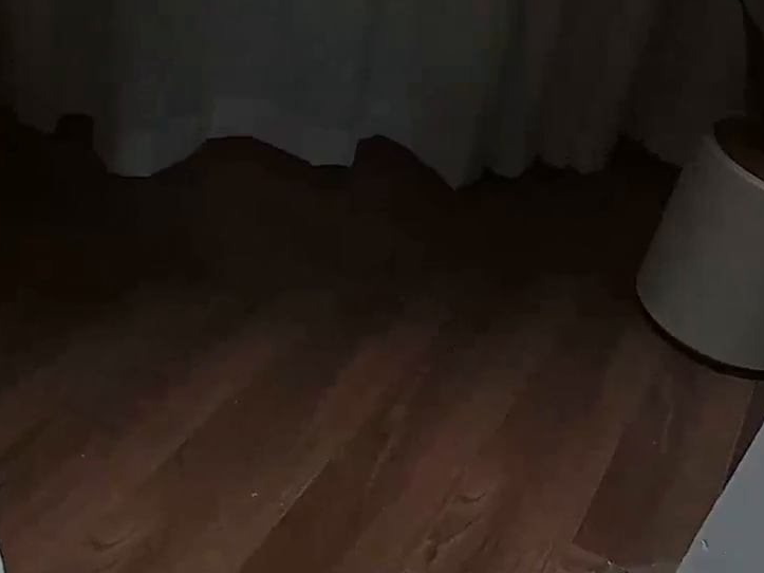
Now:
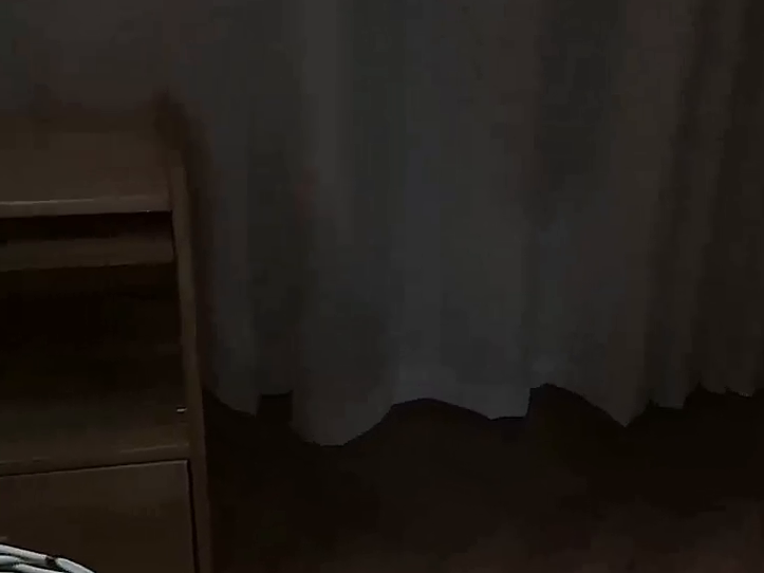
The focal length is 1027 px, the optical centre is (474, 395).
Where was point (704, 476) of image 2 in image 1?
[531, 251]
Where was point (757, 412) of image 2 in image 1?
[594, 192]
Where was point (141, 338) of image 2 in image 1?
out of view
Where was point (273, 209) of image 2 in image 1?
out of view
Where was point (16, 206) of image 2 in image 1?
out of view
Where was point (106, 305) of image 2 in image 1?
out of view
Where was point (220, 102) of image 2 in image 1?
out of view
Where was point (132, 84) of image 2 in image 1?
out of view
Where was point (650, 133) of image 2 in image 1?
out of view
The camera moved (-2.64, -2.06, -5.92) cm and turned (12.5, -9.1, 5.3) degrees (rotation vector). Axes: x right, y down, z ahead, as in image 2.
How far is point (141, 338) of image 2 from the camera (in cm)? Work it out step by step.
Same point in image 1: out of view, so can't triangulate
Depth ≈ 106.5 cm
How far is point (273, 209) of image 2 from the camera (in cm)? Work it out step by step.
Same point in image 1: out of view, so can't triangulate
Depth ≈ 115.6 cm
